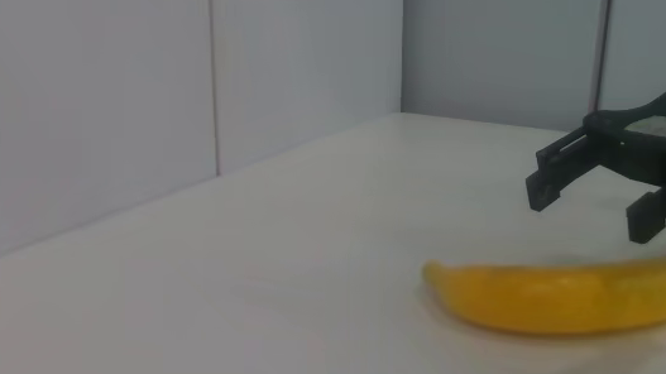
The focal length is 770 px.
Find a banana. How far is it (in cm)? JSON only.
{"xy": [570, 295], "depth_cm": 42.3}
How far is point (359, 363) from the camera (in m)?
0.401
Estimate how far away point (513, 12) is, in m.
0.938
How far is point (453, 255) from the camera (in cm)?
54.0
